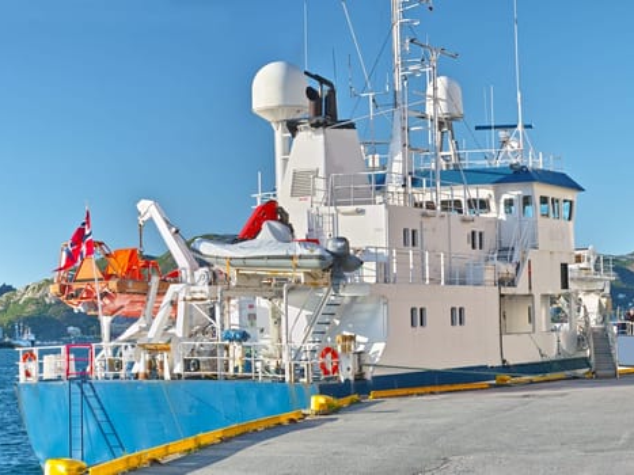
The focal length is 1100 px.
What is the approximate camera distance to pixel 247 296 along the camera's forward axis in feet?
85.6

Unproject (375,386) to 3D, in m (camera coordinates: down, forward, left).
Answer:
(3.45, 25.64, -1.35)

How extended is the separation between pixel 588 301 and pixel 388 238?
1712 cm

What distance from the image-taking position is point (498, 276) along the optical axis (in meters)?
31.5

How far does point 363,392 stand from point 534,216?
11260 mm

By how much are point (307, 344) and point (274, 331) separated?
2.95 meters

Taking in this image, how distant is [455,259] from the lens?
30711 millimetres

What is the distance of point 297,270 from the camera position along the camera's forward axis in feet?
81.4

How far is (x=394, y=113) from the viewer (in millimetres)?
33309

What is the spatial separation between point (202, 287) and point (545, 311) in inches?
530

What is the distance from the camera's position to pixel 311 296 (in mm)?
26420

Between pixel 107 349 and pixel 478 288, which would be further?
pixel 478 288

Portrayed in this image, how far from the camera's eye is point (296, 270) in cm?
2480

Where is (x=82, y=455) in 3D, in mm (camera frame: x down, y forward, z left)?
(4923, 24541, 5297)

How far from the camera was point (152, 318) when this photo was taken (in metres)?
28.0

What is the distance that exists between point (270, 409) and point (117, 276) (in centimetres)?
668

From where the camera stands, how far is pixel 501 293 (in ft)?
104

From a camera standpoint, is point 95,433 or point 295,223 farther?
point 295,223

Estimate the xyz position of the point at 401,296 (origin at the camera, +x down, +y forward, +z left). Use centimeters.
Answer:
(143, 2681, -203)

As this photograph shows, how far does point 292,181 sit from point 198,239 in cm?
509

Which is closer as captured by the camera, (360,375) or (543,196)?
(360,375)
